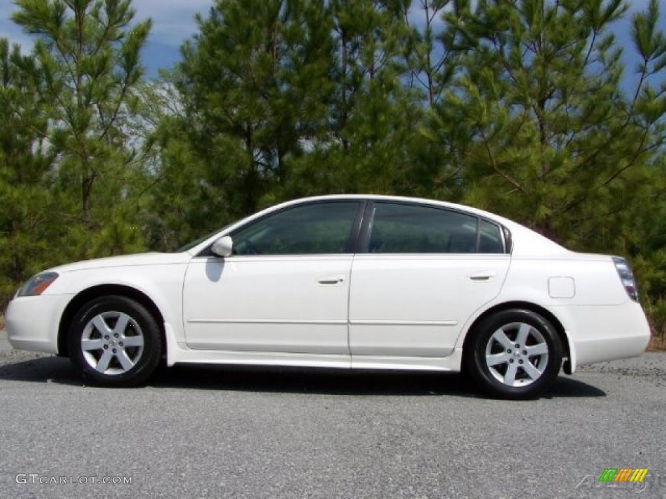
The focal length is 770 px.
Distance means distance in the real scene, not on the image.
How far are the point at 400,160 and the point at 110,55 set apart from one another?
13.4ft

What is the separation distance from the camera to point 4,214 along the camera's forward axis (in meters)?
10.2

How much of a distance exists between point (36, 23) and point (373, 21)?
14.6ft

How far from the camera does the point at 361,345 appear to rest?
18.8 feet

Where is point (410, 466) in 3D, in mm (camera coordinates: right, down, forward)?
(410, 1159, 4121)

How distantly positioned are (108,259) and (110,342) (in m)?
0.67

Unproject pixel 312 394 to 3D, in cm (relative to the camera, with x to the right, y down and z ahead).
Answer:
(-16, 111, 592)

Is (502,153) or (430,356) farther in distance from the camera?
(502,153)

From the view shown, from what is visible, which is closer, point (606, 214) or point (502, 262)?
point (502, 262)

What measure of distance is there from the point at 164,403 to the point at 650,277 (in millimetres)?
6267

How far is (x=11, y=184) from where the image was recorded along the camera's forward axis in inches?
416

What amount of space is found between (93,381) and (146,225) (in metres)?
5.25

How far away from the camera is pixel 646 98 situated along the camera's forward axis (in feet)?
28.9

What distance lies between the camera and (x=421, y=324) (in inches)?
225

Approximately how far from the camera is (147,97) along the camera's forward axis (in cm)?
2156

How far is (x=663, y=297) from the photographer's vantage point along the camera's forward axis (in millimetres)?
9531

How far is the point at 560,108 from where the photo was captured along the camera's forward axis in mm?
9281

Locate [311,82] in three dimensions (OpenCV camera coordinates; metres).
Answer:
(-0.28, -2.21, 10.23)

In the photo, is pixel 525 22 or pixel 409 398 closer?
pixel 409 398

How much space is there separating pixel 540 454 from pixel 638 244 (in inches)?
227

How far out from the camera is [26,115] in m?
10.4
